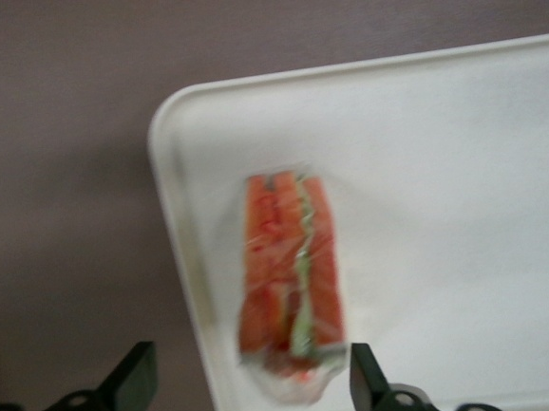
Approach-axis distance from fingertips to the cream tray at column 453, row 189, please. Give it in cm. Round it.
8 cm or so.
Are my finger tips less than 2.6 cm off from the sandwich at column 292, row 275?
no
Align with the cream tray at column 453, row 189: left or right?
Going by the photo, right.
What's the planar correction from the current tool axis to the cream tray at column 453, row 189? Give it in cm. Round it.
Move 12 cm to the right and 7 cm up.
